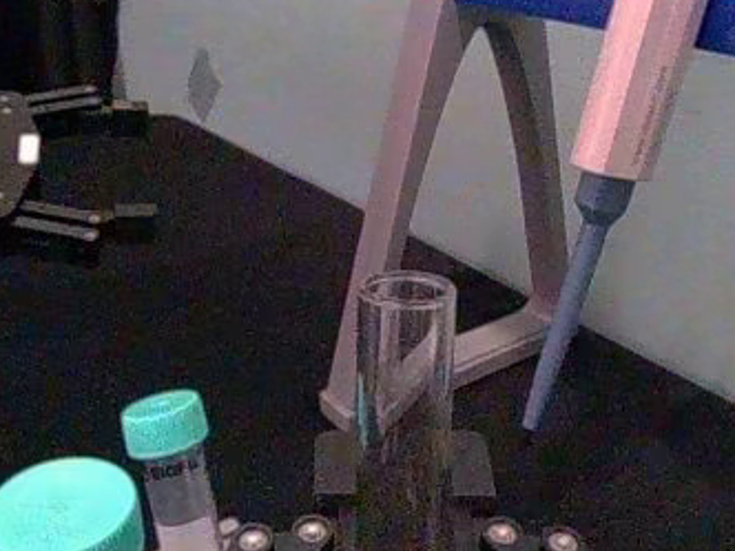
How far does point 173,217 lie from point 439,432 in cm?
55.0

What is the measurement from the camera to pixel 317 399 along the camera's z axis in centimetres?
45.5

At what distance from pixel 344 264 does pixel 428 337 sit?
45.5 cm

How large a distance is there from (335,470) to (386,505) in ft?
0.036

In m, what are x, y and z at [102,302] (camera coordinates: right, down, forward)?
(-0.164, 0.016, 0.545)

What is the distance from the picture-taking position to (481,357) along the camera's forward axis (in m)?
0.468

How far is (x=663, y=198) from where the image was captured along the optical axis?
17.81 inches

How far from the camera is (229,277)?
1.878 feet

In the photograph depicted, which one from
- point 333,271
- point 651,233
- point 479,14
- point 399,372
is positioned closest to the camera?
point 399,372

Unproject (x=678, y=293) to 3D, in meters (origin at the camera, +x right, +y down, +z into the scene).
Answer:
(0.163, 0.009, 0.462)

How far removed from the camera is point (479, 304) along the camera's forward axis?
54.4cm

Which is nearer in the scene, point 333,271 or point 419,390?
point 419,390

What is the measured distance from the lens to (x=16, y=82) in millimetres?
998

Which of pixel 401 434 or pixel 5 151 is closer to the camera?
pixel 401 434

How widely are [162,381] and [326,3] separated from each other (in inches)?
12.89

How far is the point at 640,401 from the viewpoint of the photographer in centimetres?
45.1

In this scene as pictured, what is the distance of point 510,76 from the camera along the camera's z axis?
417 mm

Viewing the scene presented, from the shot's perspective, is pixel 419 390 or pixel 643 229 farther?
pixel 643 229

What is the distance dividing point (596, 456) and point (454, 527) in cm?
28.6

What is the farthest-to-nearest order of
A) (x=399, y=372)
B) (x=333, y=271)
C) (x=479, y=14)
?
(x=333, y=271)
(x=479, y=14)
(x=399, y=372)

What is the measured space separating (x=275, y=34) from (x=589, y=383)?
0.409 metres

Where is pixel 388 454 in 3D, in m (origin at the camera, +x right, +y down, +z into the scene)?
(0.003, 0.028, 0.142)

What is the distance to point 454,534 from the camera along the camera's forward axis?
0.144 metres
